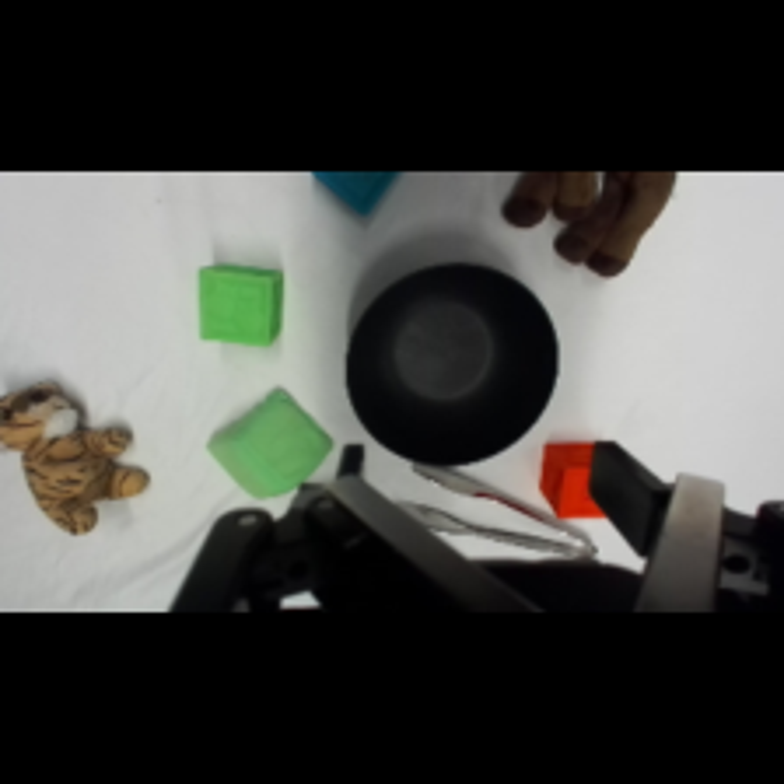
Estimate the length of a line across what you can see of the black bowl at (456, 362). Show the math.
Real size ≈ 17.7 cm
Opposite edges: (348, 365), (558, 365)
Apparent size = 558 − 348 = 210 px
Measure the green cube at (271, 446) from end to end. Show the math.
Real size ≈ 9.2 cm
Opposite edges: (237, 482), (303, 415)
Apparent size = √((303 − 237)² + (482 − 415)²) = 94 px
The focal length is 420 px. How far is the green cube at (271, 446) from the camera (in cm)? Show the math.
Distance = focal length × real size ÷ apparent size = 420 × 9.2 ÷ 94 = 41.1 cm
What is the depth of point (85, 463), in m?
0.40
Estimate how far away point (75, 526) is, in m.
0.41
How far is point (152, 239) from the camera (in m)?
0.36
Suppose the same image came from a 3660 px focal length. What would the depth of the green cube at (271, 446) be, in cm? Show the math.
Distance = focal length × real size ÷ apparent size = 3660 × 9.2 ÷ 94 = 358.2 cm
